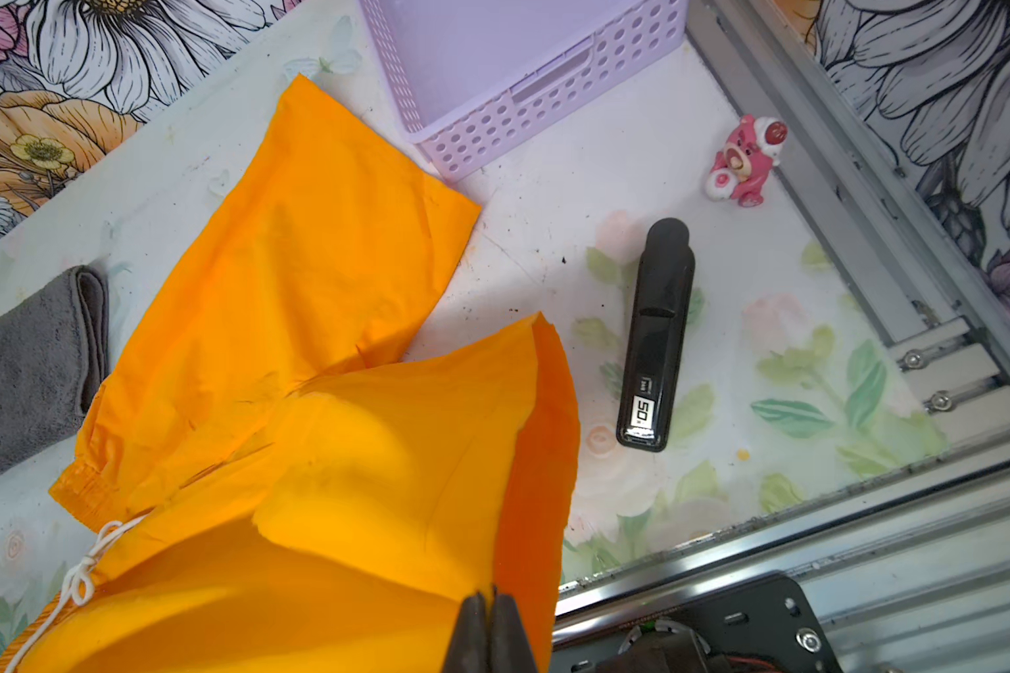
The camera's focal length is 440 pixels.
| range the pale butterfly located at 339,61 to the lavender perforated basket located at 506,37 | 21.2 centimeters |
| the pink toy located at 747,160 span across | 3.5 centimeters |
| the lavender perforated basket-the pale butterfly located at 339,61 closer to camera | The lavender perforated basket |
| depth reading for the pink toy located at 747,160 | 31.0 centimeters |
